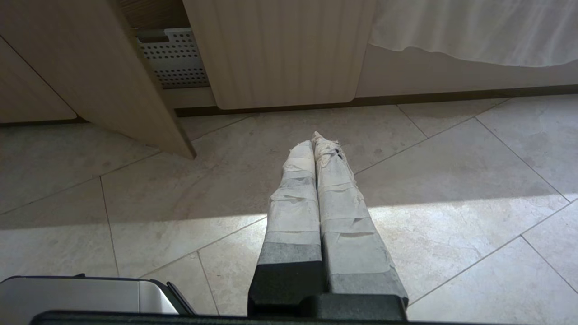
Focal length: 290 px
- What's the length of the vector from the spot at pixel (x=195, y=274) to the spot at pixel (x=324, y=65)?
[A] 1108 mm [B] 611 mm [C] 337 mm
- [B]
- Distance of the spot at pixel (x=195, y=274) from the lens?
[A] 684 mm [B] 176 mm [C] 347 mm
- [A]
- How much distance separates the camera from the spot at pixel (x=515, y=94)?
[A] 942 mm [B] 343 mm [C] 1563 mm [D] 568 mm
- [A]
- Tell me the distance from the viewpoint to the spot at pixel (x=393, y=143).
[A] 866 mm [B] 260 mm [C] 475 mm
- [A]
